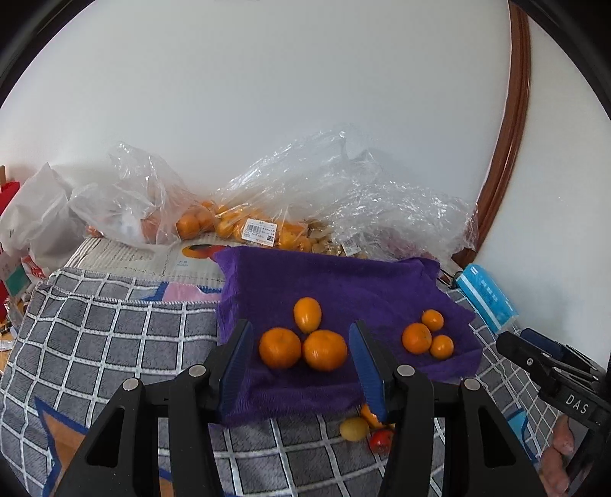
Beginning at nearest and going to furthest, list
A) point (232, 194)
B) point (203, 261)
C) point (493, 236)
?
1. point (203, 261)
2. point (232, 194)
3. point (493, 236)

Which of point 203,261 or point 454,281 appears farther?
point 454,281

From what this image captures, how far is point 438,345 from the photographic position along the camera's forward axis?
257 mm

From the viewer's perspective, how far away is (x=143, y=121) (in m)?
0.305

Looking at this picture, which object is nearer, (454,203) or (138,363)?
(138,363)

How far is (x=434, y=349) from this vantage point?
25.9 centimetres

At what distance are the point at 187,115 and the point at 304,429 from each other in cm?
49.1

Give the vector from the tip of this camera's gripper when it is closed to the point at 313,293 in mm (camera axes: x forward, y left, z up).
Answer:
(190, -17, -3)

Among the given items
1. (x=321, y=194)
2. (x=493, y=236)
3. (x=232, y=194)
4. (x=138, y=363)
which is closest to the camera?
(x=138, y=363)

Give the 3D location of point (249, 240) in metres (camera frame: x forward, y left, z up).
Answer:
(0.376, 0.086, 0.042)

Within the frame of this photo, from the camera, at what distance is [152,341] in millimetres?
194

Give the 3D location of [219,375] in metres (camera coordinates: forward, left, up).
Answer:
(0.072, 0.029, -0.038)

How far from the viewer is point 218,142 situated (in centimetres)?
37.2

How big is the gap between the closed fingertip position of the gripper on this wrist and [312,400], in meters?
0.086

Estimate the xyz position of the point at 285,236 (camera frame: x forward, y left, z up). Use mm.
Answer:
(380, 27, 48)

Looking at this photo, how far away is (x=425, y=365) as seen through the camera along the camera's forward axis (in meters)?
0.250

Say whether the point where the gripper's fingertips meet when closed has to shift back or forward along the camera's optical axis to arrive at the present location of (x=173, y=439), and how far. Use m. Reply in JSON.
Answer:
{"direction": "back", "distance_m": 0.088}

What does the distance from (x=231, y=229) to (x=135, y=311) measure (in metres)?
0.213

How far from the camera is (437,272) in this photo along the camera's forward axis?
0.415m

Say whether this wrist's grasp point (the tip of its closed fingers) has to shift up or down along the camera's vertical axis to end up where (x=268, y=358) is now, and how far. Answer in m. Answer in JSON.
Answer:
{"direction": "down", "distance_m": 0.048}

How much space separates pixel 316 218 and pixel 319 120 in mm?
195

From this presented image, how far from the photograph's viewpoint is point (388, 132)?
1.373ft

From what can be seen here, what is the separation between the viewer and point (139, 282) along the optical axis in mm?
249

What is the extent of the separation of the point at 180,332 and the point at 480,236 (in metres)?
0.800

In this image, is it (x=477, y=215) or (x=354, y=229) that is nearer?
(x=354, y=229)

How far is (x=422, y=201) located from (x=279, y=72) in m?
0.337

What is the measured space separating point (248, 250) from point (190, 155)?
9.47 inches
